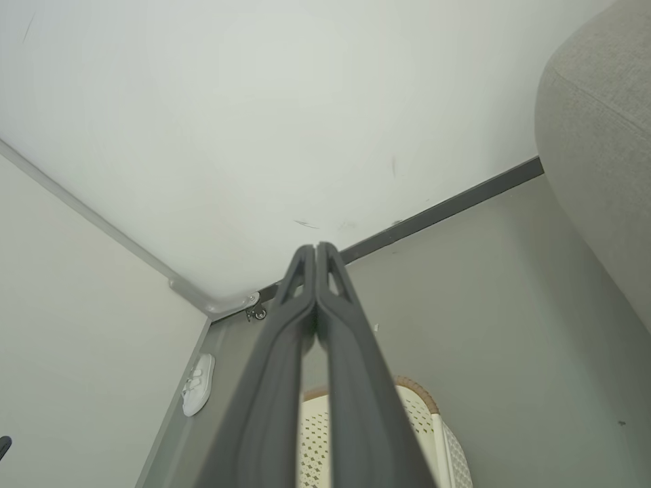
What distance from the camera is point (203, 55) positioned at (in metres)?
0.552

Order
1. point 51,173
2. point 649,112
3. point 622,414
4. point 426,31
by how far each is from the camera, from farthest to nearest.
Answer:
1. point 51,173
2. point 426,31
3. point 622,414
4. point 649,112

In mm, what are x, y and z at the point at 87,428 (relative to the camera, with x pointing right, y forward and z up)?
(-476, 625, -370)

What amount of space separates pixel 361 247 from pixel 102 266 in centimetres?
63.2

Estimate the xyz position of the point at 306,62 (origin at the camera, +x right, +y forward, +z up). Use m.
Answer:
(-0.033, 0.557, 0.304)

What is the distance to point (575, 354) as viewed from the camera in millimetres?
456

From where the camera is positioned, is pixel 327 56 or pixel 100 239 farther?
pixel 100 239

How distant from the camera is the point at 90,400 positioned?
25.52 inches

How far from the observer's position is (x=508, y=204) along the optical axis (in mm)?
688

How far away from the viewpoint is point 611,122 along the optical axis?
273 millimetres

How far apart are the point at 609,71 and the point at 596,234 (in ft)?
0.513

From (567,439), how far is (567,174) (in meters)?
0.304

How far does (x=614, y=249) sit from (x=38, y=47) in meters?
0.883

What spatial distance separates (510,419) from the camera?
0.451 metres

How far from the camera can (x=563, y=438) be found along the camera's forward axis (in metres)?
0.406

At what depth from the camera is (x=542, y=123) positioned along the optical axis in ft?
1.329

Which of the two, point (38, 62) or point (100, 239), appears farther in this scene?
point (100, 239)

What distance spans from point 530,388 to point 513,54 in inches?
19.54

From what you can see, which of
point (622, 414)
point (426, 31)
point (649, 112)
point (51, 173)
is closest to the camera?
point (649, 112)

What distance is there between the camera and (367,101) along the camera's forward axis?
59.9 centimetres

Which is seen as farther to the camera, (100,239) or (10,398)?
(100,239)

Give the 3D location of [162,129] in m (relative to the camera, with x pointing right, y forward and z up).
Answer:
(-0.327, 0.647, 0.229)

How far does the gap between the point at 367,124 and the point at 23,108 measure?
69.1cm
